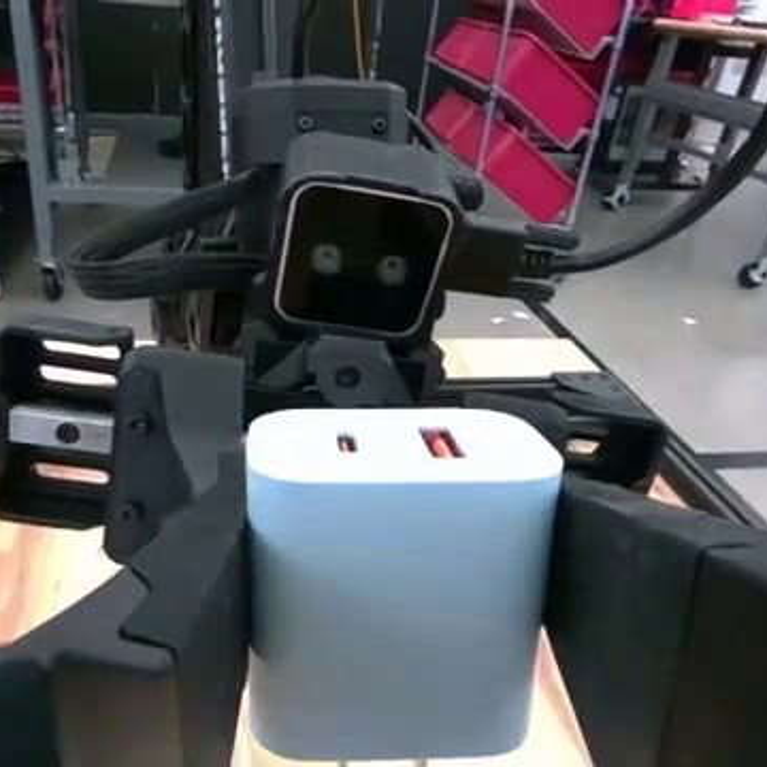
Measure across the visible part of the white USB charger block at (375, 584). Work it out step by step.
True span: about 3.7 cm
Edge pixels: (252, 584), (544, 584)
Apparent span = 544 - 252 = 292 px
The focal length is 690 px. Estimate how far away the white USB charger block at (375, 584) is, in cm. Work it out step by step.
Distance from the camera = focal length * true span / apparent span = 690 * 3.7 / 292 = 8.7 cm
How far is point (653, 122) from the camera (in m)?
3.493
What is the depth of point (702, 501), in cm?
51.5
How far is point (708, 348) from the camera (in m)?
2.345
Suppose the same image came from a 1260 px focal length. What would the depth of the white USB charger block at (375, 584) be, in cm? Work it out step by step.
Distance from the camera = focal length * true span / apparent span = 1260 * 3.7 / 292 = 16.0 cm
